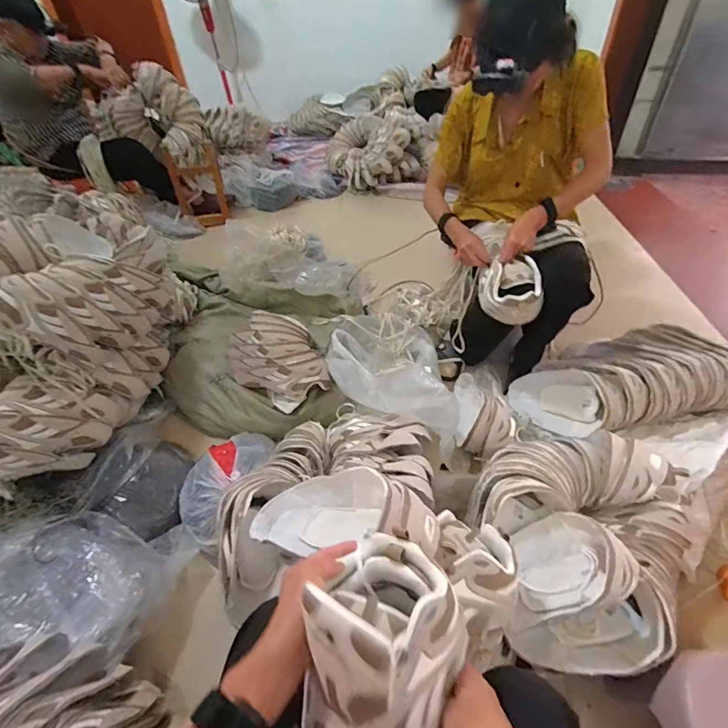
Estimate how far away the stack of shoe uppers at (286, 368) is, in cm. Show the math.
Edges: (249, 318), (330, 387)
Actual size ≈ 29.8 cm
Size in pixels = √((330 - 249)² + (387 - 318)²) = 106 px
Focal length ≈ 410 px
Depth = focal length · actual size / size in pixels = 410 · 29.8 / 106 = 115.3 cm
